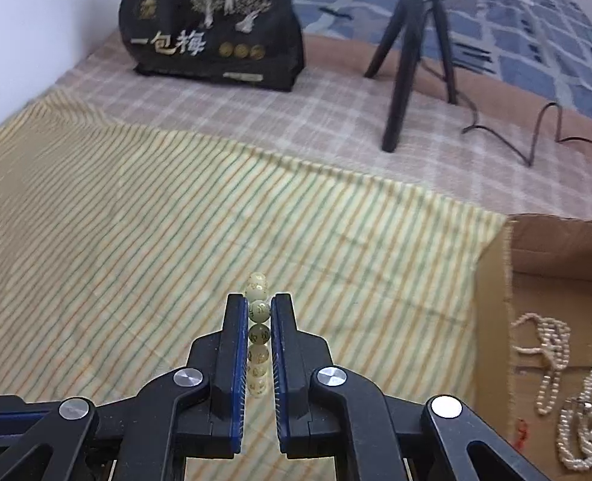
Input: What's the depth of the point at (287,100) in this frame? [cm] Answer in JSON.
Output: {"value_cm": 39.4}
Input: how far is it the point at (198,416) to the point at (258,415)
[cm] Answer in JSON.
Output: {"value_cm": 15.8}
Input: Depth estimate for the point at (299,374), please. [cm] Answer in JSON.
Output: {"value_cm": 8.3}
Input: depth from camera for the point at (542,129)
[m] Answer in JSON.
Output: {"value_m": 0.371}
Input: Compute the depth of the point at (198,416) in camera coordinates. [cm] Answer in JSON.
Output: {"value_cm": 7.1}
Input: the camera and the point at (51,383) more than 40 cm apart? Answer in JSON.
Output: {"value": false}
